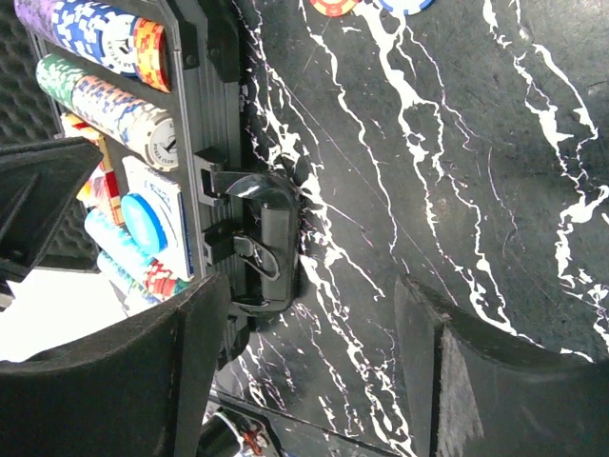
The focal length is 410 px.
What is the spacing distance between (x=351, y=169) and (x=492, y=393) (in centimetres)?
20.1

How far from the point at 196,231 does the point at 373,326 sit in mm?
147

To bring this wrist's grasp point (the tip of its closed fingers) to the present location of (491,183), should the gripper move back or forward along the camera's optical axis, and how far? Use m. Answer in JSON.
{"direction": "forward", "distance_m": 0.043}

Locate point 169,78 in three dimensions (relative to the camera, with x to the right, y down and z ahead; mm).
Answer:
(-80, -90, 253)

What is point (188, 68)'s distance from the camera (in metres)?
0.241

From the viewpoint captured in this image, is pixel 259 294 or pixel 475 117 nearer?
pixel 475 117

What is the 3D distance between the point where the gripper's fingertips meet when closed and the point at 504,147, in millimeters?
110

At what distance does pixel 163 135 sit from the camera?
271 mm

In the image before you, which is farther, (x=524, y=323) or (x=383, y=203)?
(x=383, y=203)

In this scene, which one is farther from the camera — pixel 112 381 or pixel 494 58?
pixel 494 58

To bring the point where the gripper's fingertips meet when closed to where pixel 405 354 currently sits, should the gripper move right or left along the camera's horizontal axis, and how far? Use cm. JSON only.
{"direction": "right", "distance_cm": 2.9}

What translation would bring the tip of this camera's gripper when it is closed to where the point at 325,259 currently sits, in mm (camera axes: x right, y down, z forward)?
(14, 4, 154)

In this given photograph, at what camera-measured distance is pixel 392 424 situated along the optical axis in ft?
1.087

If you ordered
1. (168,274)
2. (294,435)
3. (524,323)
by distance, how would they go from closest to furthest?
(524,323)
(168,274)
(294,435)

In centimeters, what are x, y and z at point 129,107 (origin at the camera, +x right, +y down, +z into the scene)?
(-11.6, -8.1, 28.1)

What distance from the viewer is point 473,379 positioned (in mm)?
67

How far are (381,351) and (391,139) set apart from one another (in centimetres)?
16.2

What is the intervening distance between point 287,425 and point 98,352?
454 mm

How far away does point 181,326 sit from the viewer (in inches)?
4.06

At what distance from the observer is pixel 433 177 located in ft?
0.699

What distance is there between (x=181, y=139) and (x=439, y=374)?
0.229 metres

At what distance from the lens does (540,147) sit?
17.0cm

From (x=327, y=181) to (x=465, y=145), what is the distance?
9.8cm

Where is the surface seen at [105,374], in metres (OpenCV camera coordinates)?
(-0.033, 0.024, 0.070)

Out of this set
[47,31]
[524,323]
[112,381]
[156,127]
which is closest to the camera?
[112,381]

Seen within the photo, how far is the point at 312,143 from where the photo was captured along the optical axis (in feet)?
0.866

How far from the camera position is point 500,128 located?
7.04 inches
